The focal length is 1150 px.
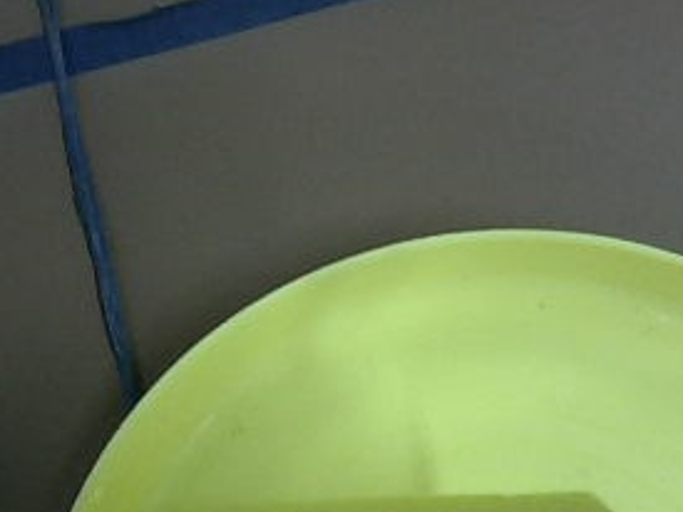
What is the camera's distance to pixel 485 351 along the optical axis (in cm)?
23.3

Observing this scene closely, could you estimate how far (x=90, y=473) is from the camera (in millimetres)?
235

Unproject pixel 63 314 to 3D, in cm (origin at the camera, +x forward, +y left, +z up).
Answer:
(24.8, 6.1, -1.3)

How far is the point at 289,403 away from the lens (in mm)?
238

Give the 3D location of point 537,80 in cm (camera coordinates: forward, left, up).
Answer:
(24.1, -4.0, 3.6)

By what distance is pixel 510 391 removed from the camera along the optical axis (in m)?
0.234

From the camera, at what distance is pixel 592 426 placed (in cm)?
23.2

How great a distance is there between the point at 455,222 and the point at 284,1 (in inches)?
2.32

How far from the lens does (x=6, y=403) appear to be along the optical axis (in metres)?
0.249

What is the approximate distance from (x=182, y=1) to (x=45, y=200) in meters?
0.052

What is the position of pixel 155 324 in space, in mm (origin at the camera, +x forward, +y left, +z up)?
(246, 40, -15)

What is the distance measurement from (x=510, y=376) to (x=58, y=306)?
3.86 inches

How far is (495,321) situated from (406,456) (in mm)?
34

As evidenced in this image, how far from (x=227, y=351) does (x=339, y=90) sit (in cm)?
6.0

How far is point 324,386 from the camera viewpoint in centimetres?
23.7

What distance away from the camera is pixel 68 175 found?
0.250 metres

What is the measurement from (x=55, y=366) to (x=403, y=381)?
76 millimetres

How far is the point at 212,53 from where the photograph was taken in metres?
0.247
